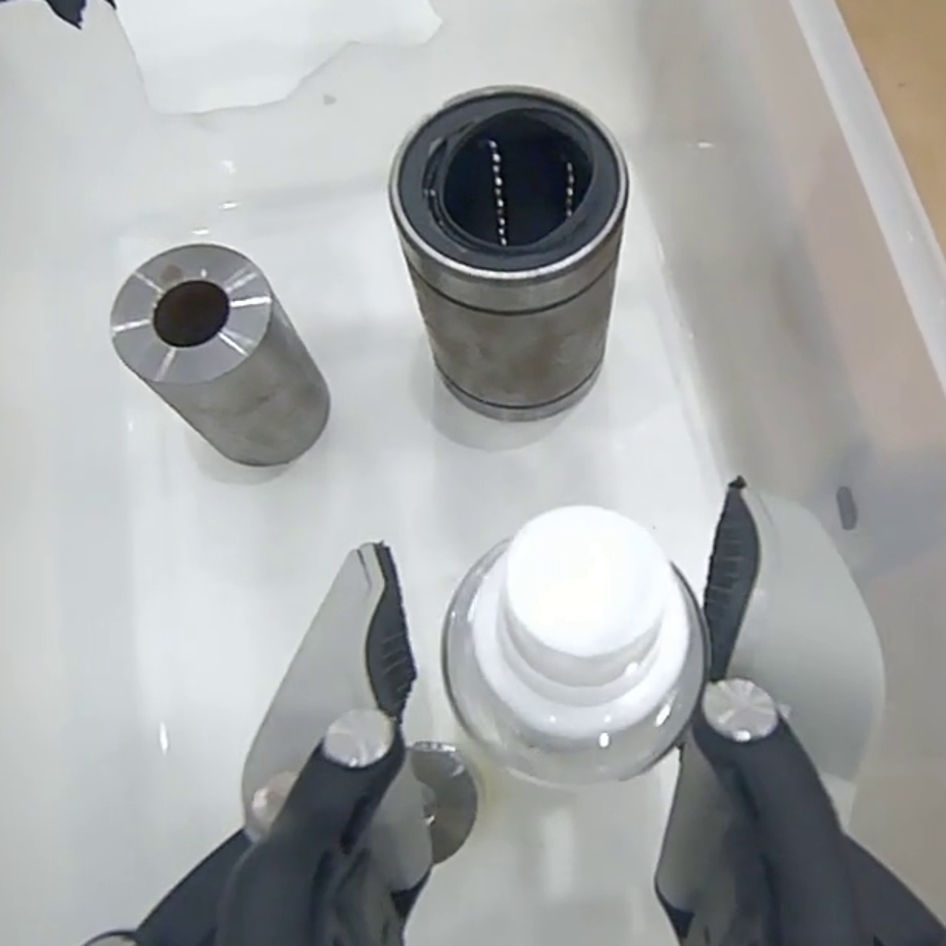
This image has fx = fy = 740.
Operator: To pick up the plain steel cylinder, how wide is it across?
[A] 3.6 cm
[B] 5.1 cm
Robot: [A]
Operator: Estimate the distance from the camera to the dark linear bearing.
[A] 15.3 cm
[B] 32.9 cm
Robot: [A]
